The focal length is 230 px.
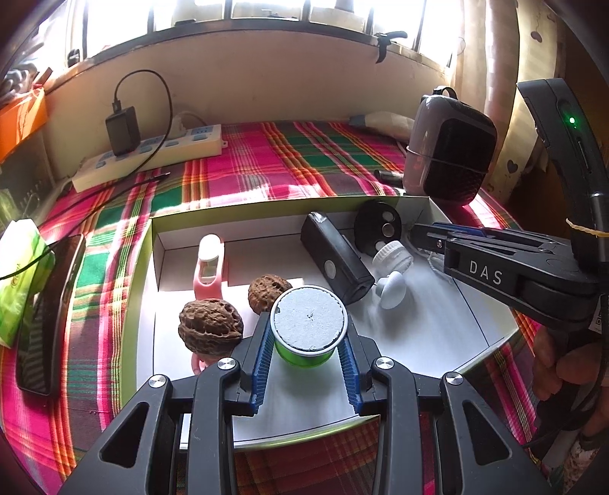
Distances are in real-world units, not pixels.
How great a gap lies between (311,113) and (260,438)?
0.50 metres

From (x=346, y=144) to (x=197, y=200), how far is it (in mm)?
262

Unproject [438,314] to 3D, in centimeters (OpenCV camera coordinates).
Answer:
(10.2, 4.2, 15.5)

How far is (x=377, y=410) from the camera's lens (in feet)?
0.21

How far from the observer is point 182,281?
0.15 meters

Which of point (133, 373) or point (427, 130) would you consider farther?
point (427, 130)

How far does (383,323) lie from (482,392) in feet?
0.33

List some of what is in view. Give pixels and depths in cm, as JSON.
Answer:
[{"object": "flat grey-white lid", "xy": [308, 324], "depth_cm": 9.8}, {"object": "large brown wrinkled walnut", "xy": [211, 328], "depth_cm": 9.1}, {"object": "pink plastic clip", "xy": [208, 270], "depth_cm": 13.6}]

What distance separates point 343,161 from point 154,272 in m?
0.27

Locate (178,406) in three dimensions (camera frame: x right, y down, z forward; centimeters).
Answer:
(-4.4, 5.2, 6.2)

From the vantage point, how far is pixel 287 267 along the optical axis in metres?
0.17

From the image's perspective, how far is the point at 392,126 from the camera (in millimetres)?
371

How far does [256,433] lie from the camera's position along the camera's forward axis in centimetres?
9.6

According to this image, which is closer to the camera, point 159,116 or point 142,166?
point 142,166

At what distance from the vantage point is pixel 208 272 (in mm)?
136

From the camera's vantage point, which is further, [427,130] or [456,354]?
[427,130]

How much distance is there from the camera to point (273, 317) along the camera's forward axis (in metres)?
0.10

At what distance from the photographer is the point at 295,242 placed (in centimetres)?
18.4
